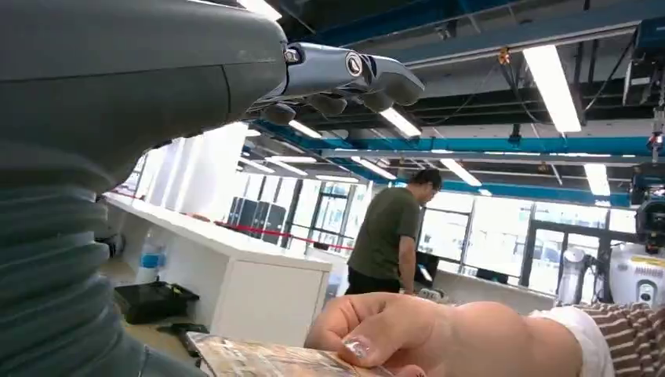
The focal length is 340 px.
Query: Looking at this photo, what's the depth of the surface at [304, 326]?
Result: The surface at [304, 326] sits about 0.612 metres away.
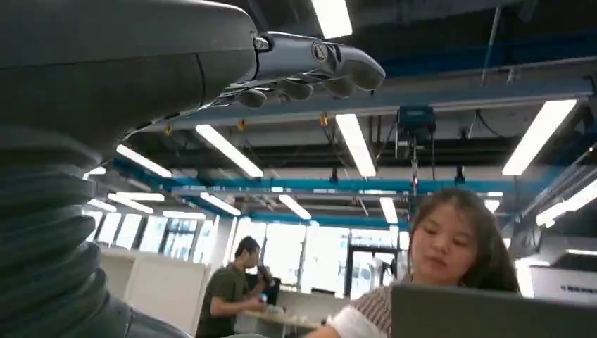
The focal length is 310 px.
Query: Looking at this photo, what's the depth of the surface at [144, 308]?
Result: The surface at [144, 308] sits about 0.574 metres away.
